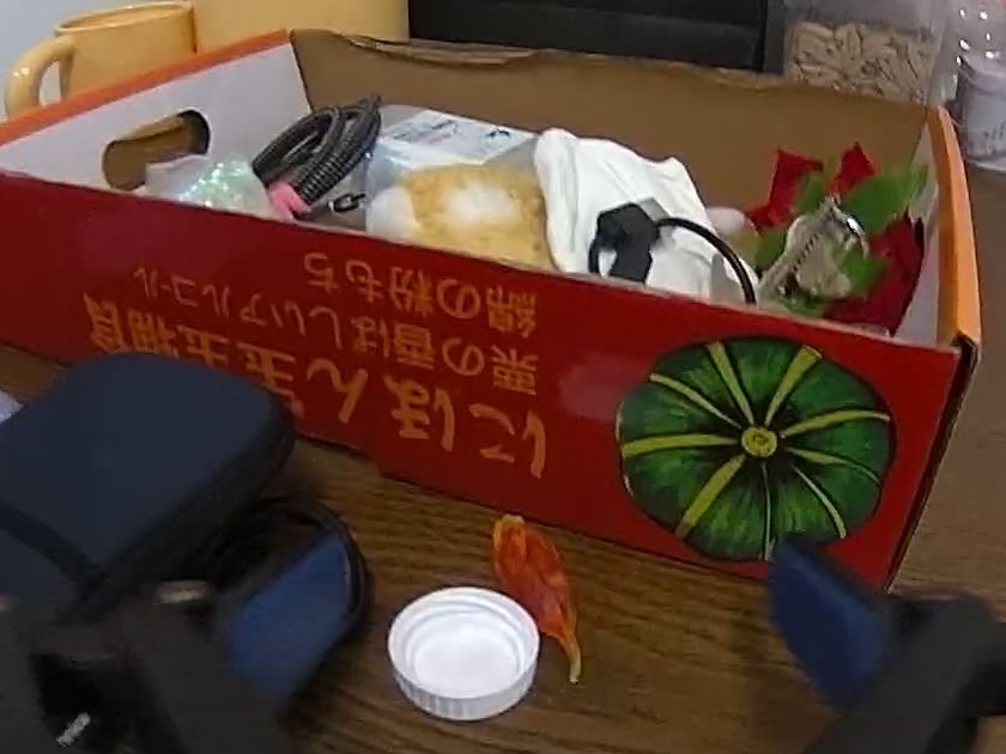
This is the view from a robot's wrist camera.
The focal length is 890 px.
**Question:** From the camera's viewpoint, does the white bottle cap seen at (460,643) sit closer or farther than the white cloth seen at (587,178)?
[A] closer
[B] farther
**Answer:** [A]

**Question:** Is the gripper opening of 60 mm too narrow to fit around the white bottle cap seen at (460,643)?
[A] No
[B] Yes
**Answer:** [A]

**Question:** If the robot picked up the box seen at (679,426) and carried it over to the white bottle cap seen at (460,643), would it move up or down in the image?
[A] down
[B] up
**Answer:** [A]

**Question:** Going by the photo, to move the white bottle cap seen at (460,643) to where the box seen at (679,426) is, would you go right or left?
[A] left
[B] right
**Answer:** [B]

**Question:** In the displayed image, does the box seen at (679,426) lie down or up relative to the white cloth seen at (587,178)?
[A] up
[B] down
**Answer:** [B]

